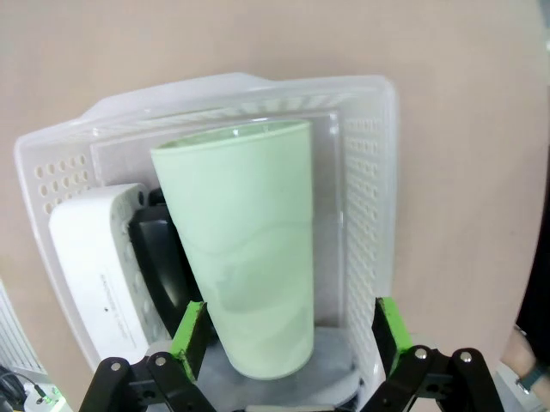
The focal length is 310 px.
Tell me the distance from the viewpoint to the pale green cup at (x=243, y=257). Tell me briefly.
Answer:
Its depth is about 151 mm.
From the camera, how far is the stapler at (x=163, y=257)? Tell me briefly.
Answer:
About 182 mm from the camera.
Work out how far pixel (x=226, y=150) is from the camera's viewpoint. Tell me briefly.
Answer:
Depth: 127 mm.
